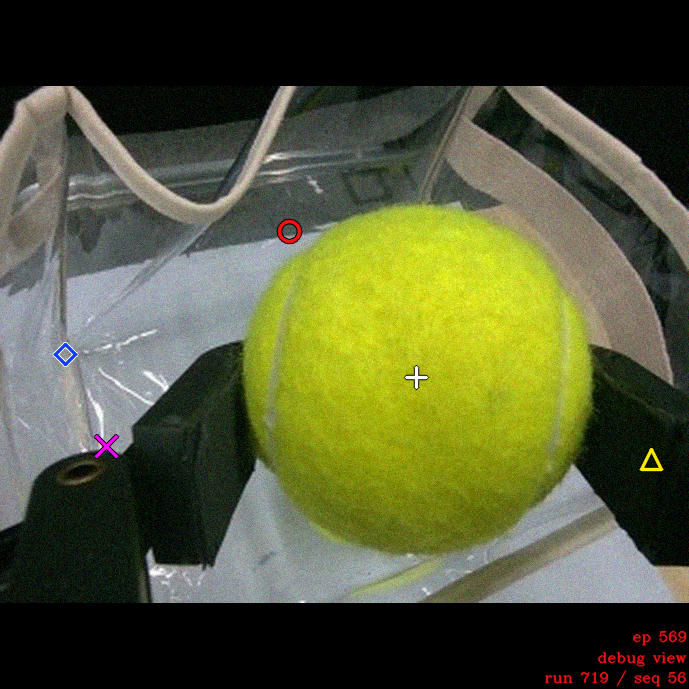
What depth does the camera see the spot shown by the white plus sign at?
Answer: 67 millimeters
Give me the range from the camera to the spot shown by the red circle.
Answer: 392 millimeters
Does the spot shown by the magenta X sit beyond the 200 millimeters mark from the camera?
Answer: yes
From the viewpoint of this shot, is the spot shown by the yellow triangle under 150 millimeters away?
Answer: yes
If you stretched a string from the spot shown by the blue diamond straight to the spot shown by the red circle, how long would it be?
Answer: 187 millimeters
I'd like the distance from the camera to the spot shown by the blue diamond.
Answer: 320 millimeters
